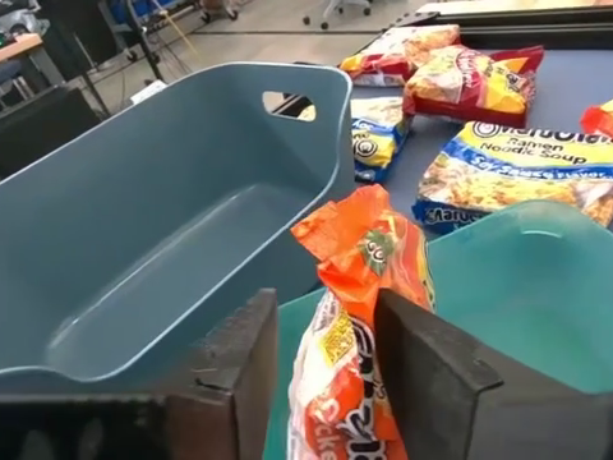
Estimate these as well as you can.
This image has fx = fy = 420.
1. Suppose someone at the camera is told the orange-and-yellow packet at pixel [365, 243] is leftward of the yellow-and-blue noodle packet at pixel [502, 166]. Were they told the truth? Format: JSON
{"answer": "yes"}
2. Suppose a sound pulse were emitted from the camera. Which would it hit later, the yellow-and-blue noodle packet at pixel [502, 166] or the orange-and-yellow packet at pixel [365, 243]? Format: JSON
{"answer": "the yellow-and-blue noodle packet"}
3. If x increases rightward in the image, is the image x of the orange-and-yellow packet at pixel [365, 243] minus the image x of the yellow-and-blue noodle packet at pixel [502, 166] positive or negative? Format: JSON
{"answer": "negative"}
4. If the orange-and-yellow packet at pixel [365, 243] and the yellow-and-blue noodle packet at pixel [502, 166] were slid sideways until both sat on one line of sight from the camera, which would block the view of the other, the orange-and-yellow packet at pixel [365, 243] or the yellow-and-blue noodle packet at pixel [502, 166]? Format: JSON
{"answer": "the orange-and-yellow packet"}
